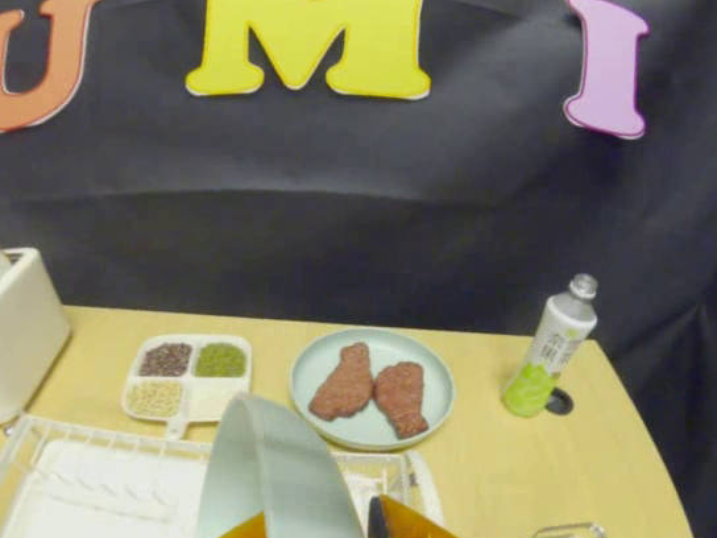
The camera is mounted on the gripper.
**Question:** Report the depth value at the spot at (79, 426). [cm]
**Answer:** 33.5

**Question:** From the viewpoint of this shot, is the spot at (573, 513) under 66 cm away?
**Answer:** yep

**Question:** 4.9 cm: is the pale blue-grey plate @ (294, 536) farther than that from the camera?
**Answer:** yep

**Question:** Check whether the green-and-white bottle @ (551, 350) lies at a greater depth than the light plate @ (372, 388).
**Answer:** nope

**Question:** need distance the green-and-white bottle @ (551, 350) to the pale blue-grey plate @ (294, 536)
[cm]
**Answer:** 42.1

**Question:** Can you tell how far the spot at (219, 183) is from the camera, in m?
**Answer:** 0.619

